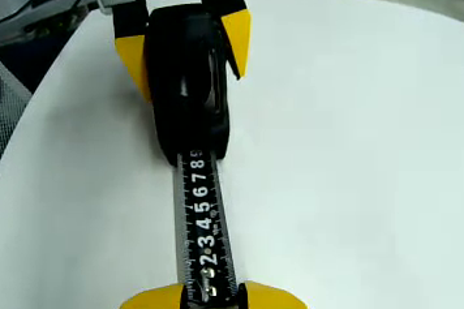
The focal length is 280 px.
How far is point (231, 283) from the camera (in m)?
0.114
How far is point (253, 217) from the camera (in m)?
0.150
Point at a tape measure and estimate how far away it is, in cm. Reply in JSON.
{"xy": [209, 278], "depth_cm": 11.6}
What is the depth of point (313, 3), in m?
0.397
